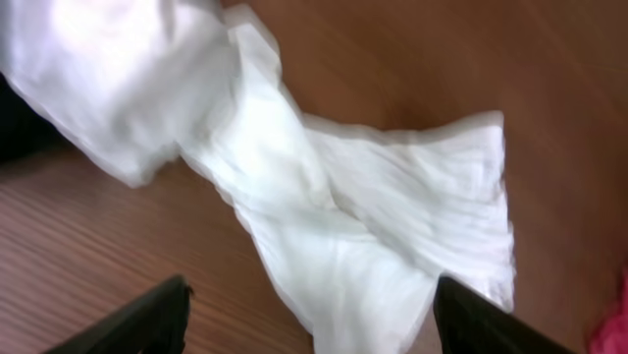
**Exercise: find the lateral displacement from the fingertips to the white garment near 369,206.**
Measured sideways from the fingers, the position of the white garment near 369,206 is 2.2 inches right.

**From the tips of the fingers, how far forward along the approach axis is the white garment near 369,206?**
Looking down the gripper's axis, the fingertips are behind the white garment near 369,206 by 7.9 inches.

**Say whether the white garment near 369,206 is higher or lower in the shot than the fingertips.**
The white garment near 369,206 is higher in the shot.

